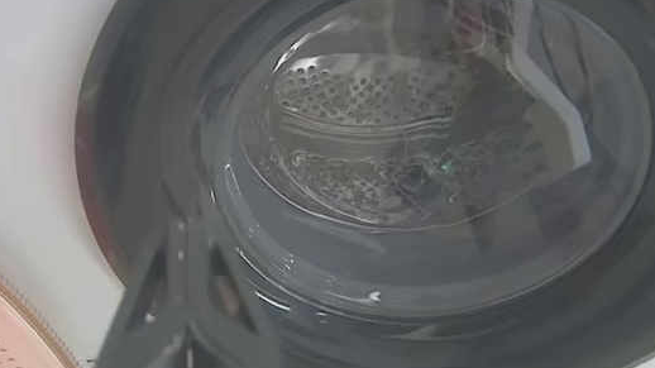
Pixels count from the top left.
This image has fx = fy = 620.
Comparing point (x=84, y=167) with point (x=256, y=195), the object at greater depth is point (x=256, y=195).
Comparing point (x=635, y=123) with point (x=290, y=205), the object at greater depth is point (x=290, y=205).
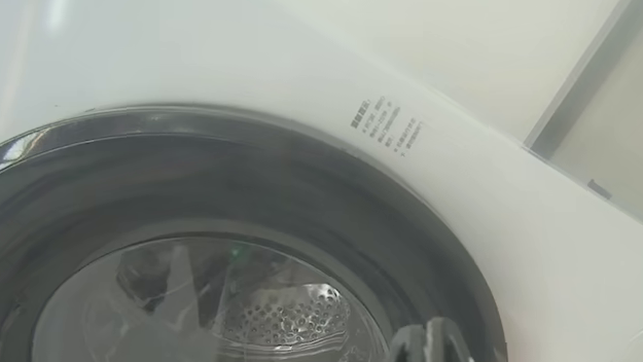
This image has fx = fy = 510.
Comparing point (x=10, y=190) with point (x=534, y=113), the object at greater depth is point (x=534, y=113).
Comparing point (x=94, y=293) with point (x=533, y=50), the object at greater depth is point (x=533, y=50).
